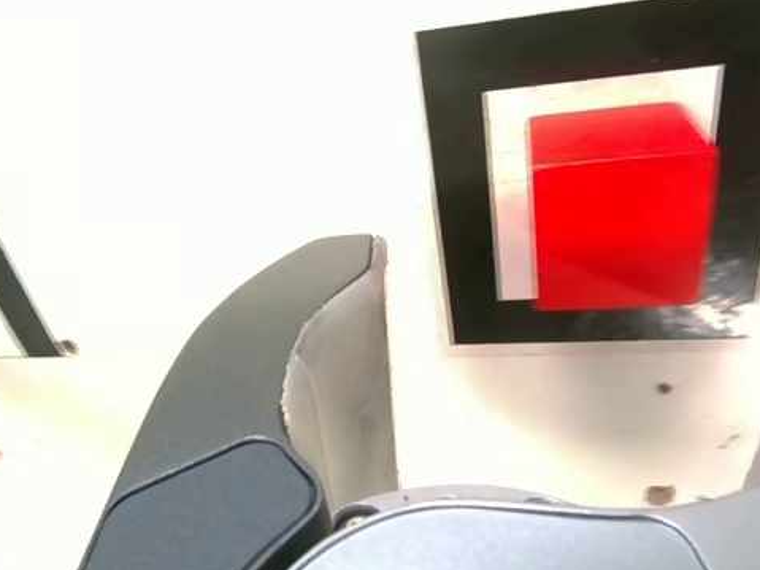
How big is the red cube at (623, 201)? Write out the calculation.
Physical size ≈ 5.3 cm
Opposite edges: (621, 108), (627, 306)
Size in pixels = sqrt((627 - 621)^2 + (306 - 108)^2) = 198 px
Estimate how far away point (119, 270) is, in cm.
23.5
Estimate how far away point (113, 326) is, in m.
0.252
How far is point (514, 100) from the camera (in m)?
0.175
